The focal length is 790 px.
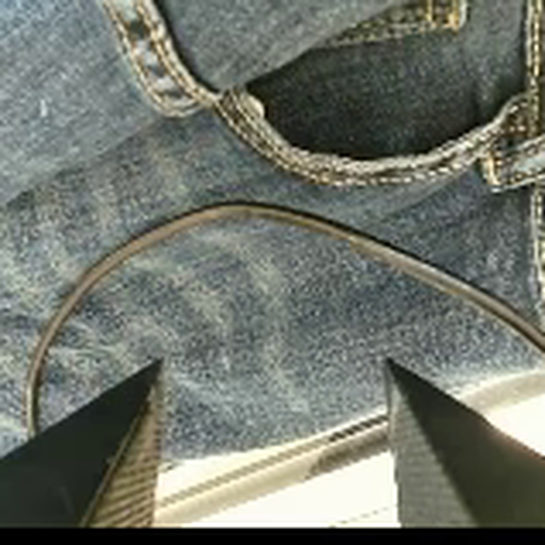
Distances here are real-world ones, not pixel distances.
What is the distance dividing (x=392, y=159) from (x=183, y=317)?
87 mm

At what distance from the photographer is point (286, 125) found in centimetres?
21.2

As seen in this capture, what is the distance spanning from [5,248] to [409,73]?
0.437 ft

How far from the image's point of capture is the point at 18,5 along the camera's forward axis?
0.17m

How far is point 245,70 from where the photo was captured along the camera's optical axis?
0.17m

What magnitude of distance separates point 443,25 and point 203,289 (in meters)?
0.11

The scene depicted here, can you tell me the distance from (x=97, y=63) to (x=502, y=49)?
0.10 metres

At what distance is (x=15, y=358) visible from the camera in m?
0.28

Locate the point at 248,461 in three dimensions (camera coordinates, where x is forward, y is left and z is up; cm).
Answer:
(31.4, 1.0, -7.6)

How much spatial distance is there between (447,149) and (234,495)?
18.1cm

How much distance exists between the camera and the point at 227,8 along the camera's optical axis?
6.10 inches

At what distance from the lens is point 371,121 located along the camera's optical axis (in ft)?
0.69

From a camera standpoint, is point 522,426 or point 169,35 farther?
point 522,426

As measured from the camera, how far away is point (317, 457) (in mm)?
308

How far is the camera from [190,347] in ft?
0.84

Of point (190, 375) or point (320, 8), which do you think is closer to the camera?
point (320, 8)

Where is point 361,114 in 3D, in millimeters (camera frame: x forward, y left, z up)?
(208, -23, 42)

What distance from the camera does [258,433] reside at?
269mm

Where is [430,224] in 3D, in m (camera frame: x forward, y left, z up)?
(0.225, -0.045, 0.014)

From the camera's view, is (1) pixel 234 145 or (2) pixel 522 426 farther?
(2) pixel 522 426
